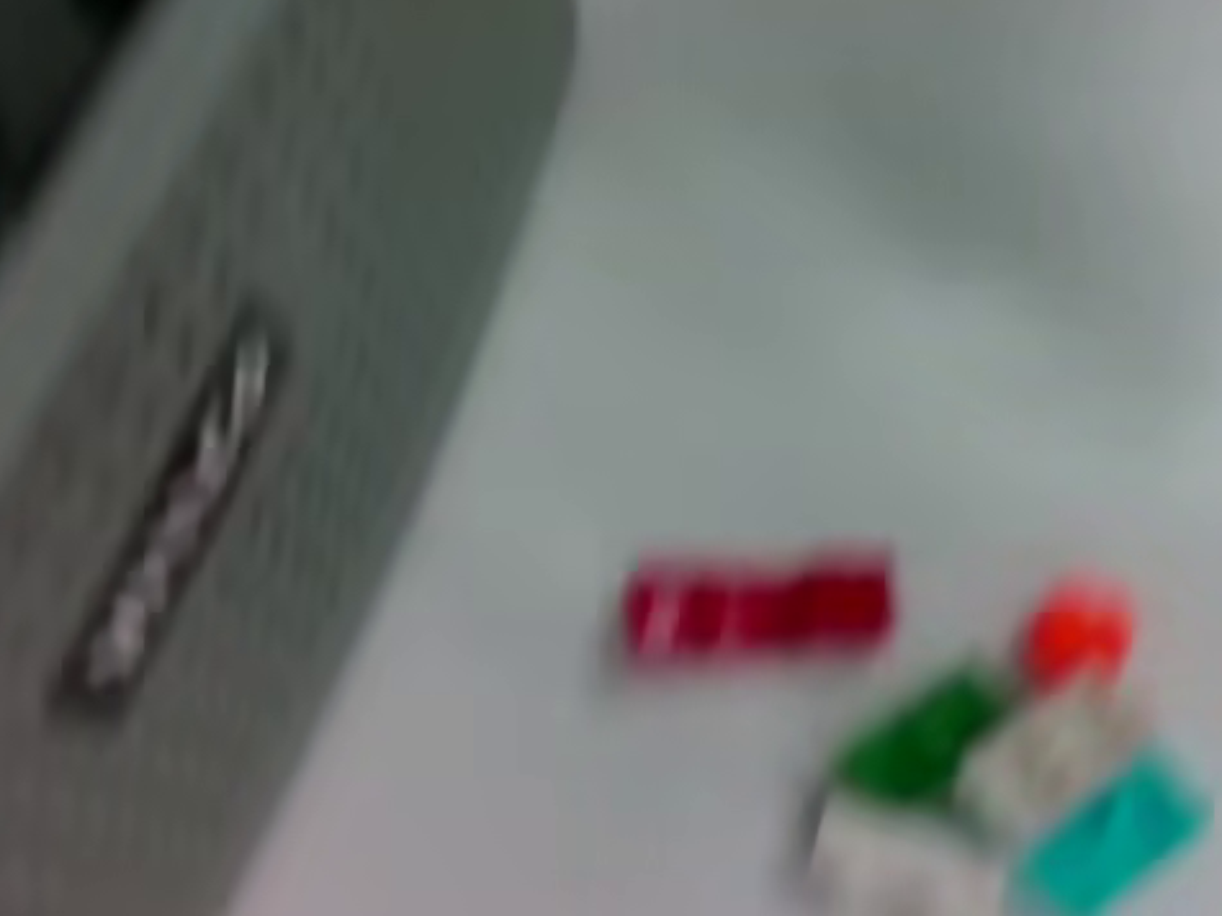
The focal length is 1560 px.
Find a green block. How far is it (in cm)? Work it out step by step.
Pixel: (906, 760)
Edges: (881, 801), (974, 665)
Apparent size = √((974 - 881)² + (801 - 665)²) = 165 px
Physical size ≈ 2.9 cm
Distance = focal length · physical size / apparent size = 1560 · 2.9 / 165 = 27.4 cm
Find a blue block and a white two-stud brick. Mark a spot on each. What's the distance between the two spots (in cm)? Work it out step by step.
Blue block: pixel (1146, 816), depth ≈ 27.0 cm
White two-stud brick: pixel (1066, 747), depth ≈ 26.6 cm
Difference across the image ≈ 1.9 cm
Depth difference = 27.0 - 26.6 = 0.4 cm
Straight-line distance = √(difference across the image² + depth difference²) = √(1.9² + 0.4²) = 1.9 cm
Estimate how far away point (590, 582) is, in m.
0.298
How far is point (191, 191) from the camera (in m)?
0.180
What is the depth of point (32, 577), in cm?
17.1
